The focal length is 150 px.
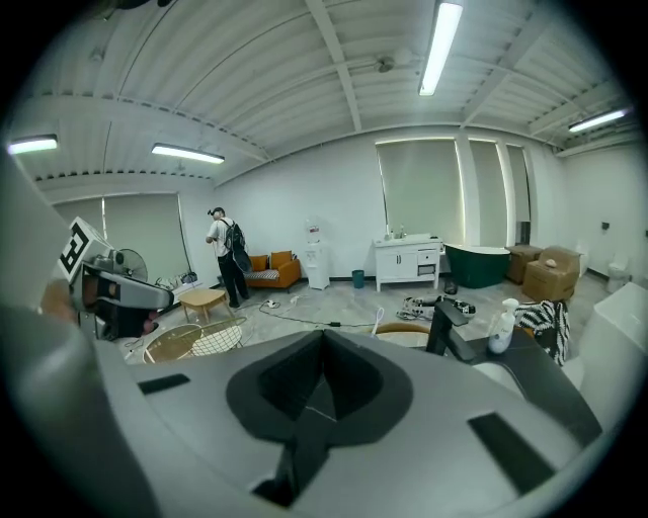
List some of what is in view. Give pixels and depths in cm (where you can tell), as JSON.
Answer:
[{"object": "person", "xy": [228, 253]}, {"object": "toothbrush", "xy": [378, 318]}, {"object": "faucet", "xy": [446, 327], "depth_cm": 29.0}]

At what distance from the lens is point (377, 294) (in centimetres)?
222.2

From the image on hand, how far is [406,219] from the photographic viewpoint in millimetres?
2407

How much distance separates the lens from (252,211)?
317.8cm

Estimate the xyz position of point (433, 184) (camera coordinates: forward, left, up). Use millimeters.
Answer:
(2140, -1883, 1239)

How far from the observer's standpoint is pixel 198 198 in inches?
116.28

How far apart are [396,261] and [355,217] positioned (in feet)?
3.40

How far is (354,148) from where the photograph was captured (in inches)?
91.53

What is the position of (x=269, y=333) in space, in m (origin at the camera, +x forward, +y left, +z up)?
(1.664, 0.648, -0.920)

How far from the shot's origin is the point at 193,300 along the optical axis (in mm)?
1659

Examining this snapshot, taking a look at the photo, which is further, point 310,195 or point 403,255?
point 310,195

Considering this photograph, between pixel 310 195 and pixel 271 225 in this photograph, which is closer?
pixel 310 195

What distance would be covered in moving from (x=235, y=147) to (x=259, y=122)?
0.55 meters

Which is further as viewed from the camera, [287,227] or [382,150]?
[287,227]

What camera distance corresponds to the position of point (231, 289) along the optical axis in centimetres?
231.1

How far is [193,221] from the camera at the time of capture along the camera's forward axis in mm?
2887

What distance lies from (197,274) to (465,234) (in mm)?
5615

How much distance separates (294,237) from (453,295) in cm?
288.3
